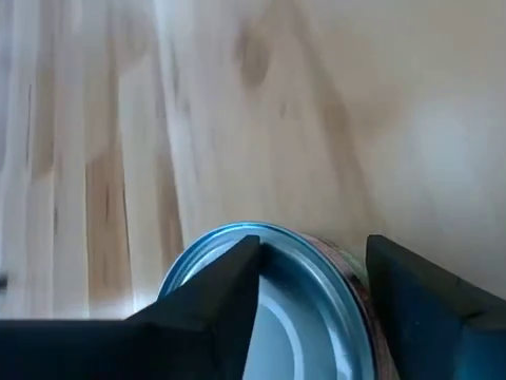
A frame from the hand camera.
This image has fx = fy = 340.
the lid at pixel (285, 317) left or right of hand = Left.
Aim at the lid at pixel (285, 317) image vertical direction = Down.
